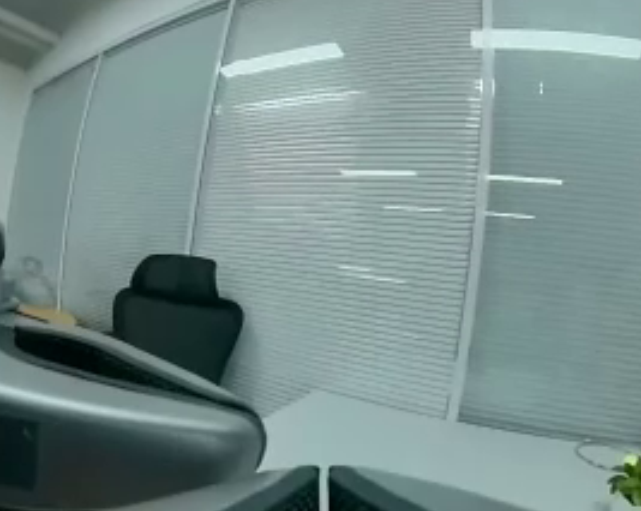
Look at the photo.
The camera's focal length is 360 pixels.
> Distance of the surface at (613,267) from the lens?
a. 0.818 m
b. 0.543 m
a.
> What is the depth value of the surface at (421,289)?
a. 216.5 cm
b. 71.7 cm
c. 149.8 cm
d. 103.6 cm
d.
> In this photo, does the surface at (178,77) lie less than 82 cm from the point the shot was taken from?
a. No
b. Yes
a.
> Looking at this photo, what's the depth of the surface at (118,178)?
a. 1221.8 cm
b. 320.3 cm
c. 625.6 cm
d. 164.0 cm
d.
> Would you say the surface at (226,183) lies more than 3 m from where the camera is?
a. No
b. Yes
a.
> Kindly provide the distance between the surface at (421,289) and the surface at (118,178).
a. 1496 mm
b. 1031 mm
a.
